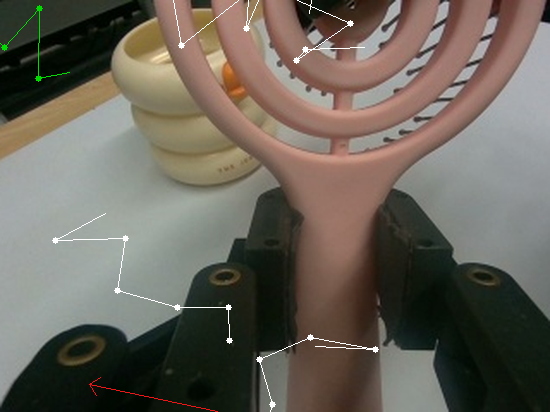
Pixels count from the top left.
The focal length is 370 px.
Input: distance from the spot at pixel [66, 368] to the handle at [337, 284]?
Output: A string stretched from the spot at pixel [66, 368] to the handle at [337, 284] would measure 55 mm.
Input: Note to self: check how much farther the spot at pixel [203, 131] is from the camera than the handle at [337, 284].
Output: The depth gap between the handle at [337, 284] and the farther spot at pixel [203, 131] is 166 mm.
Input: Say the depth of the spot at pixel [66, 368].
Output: The spot at pixel [66, 368] lies at roughly 55 mm from the camera.
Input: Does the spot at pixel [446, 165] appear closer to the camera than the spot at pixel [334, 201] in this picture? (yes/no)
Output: No.
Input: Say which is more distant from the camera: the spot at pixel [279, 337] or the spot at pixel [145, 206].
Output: Looking at the spot at pixel [279, 337] and the spot at pixel [145, 206], the one further back is the spot at pixel [145, 206].
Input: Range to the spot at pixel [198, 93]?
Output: Along the camera's viewing axis, the spot at pixel [198, 93] is 74 mm out.
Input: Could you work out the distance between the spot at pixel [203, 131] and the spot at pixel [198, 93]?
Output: Measured in 3D, the distance from the spot at pixel [203, 131] to the spot at pixel [198, 93] is 183 mm.
